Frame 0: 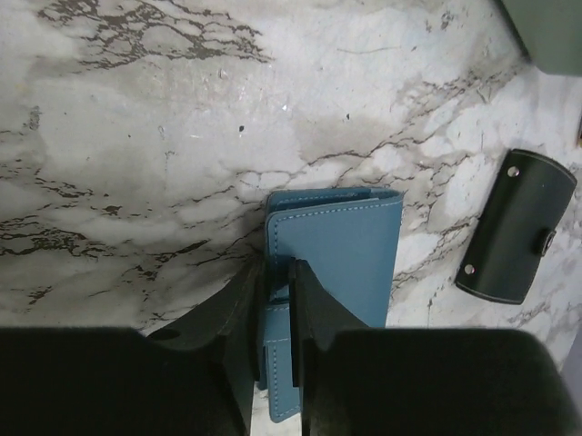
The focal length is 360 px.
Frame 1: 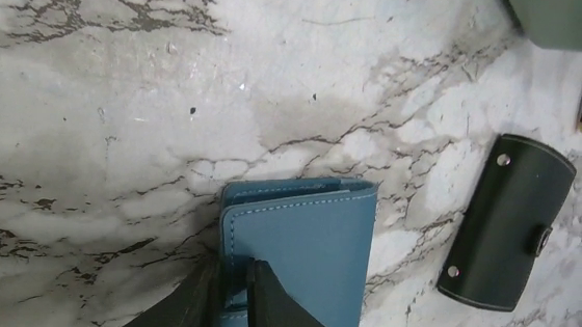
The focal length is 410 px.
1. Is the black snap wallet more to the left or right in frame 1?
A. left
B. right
B. right
